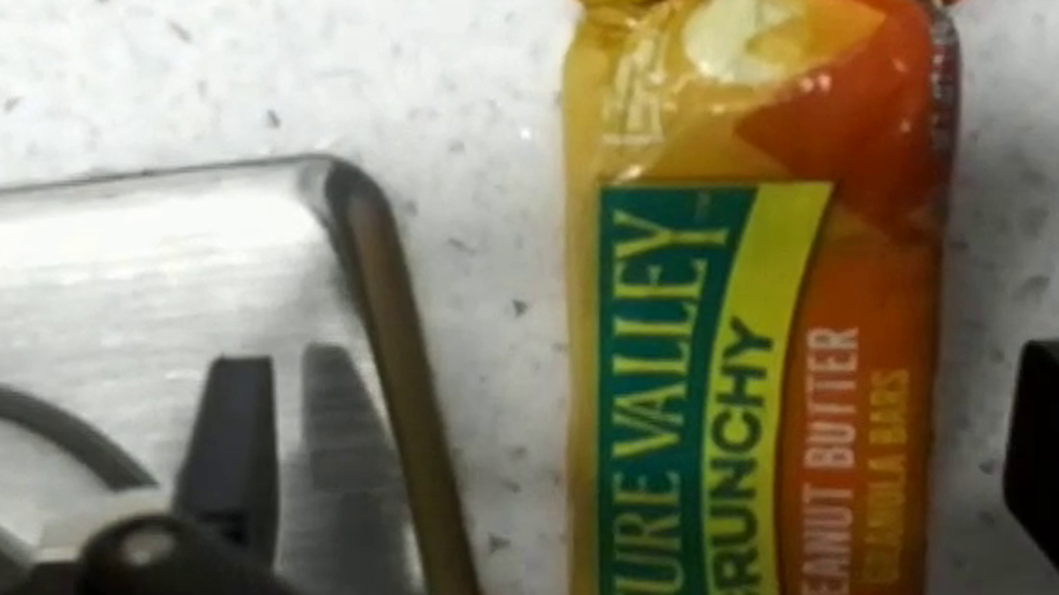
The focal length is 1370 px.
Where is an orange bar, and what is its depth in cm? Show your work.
Pixel: (765, 357)
Edge pixels: (567, 294), (939, 288)
Apparent size = √((939 - 567)² + (294 - 288)²) = 372 px
Real size ≈ 4.0 cm
Depth = focal length · real size / apparent size = 1370 · 4.0 / 372 = 14.7 cm
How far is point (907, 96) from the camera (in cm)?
14.4
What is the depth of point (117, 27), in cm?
17.7
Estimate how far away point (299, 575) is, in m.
0.187
